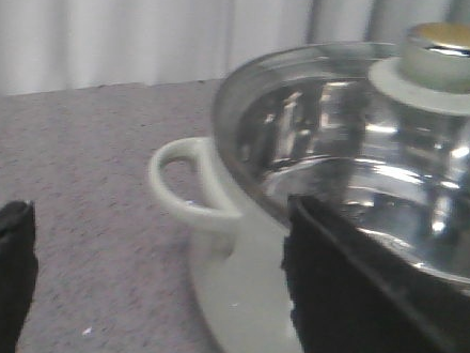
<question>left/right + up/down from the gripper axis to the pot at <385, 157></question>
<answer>Move 17.9cm right and 10.8cm down.</answer>
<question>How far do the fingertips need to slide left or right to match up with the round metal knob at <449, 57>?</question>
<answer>15.0cm right.</answer>
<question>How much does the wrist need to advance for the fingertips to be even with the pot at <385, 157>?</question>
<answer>27.5cm along the approach axis.</answer>
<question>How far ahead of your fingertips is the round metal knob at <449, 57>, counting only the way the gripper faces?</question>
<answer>I'd say 16.4cm.</answer>
